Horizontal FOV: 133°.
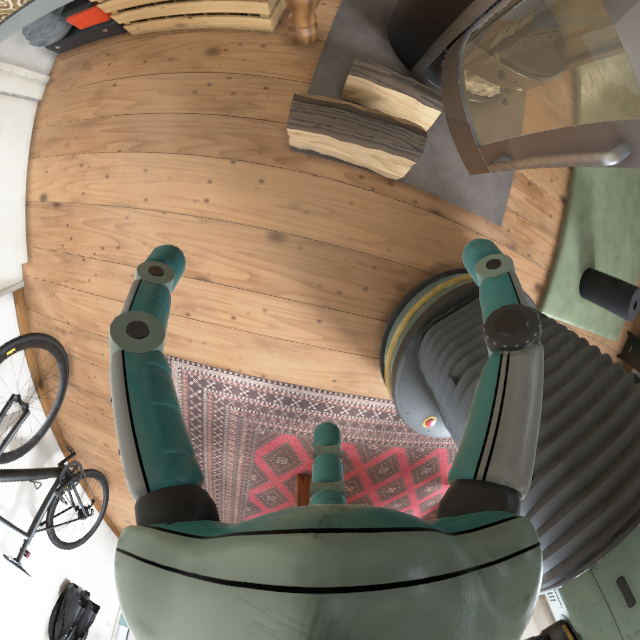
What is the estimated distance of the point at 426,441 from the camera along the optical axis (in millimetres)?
1154

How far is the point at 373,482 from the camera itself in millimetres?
1257

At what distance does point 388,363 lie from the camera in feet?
2.538

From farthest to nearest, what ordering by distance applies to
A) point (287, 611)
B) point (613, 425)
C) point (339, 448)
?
point (613, 425)
point (339, 448)
point (287, 611)

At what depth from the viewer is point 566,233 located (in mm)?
765

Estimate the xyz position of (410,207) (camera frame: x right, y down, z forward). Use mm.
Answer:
(278, -345, 768)

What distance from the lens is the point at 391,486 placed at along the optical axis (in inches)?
50.68

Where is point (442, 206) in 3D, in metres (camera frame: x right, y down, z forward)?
(0.390, -0.361, 0.767)

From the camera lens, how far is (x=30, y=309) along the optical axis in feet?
2.639

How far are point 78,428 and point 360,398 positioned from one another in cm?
160.9

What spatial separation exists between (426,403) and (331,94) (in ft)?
3.142

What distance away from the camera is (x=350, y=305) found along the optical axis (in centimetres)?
88.2

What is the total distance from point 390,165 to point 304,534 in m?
0.779

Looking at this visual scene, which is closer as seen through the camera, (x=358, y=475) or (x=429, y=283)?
(x=429, y=283)

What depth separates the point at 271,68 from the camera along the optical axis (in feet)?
1.892

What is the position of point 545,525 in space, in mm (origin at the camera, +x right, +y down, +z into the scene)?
(276, 252, 187)

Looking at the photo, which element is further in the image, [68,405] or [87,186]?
[68,405]

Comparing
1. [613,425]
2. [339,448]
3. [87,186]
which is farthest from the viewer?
[87,186]

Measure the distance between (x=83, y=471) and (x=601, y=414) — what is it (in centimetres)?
203.6

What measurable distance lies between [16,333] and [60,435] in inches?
30.52

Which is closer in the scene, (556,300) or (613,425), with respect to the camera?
(613,425)

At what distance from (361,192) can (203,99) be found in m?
0.583

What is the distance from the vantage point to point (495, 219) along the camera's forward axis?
2.559ft
